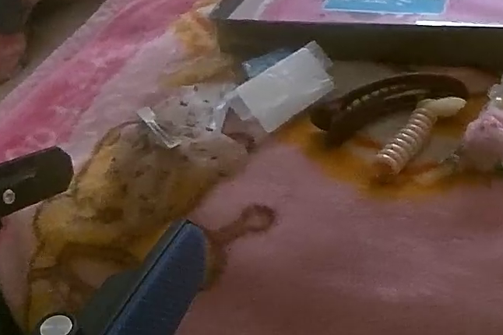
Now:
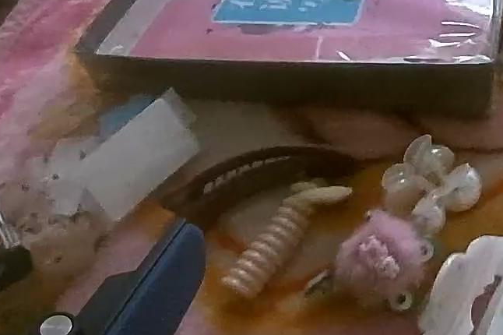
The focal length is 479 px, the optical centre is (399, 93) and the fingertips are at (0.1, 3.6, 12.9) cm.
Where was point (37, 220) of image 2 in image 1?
[195, 128]
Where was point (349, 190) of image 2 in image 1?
[464, 102]
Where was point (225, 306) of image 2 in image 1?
[375, 180]
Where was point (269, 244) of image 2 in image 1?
[409, 135]
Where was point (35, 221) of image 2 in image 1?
[192, 129]
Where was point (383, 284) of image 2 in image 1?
[500, 148]
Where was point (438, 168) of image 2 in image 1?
out of view
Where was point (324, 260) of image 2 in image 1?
[445, 150]
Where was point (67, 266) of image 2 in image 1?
[221, 164]
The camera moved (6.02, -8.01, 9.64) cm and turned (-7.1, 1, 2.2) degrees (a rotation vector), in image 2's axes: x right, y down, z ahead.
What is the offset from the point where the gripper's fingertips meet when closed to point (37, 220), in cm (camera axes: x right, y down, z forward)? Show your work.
In image 1: (195, 128)
Lens distortion: too large to triangulate
Estimated depth: about 20.8 cm
Right of the camera: about -20.6 cm
Down from the camera: about 7.2 cm
Offset = (right, down, depth) - fingertips = (-20.6, 7.2, 20.8) - (0.1, 3.6, 12.9) = (-20.7, 3.6, 7.9) cm
Would closing now pinch that exact spot? no
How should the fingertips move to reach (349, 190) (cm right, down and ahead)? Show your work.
In image 1: (464, 102)
Lens distortion: small
Corrected for the turn = (464, 102) rotated by (7.1, -1, -2.2) degrees = (455, 40)
Parallax in y = 40 - 190 = -150 px
Pixels from centre = 40 - 93 = -53 px
Depth = (focal length * move down - pixels from centre * move ahead) / parallax = (479 * (-8.01) - (-53) * 9.64) / (-150) = (-3836.79 - (-510.92)) / (-150) = -3325.87 / (-150) = 22.2 cm
Right of the camera = (x - centre x) * depth / focal length = (349 - 399) * 22.2 / 479 = -2.3 cm
Down from the camera = (y - centre y) * depth / focal length = (190 - 93) * 22.2 / 479 = 4.5 cm
Offset = (right, down, depth) - fingertips = (-2.3, 4.5, 22.2) - (0.1, 3.6, 12.9) = (-2.4, 0.9, 9.3) cm
Would closing now pinch that exact spot? no
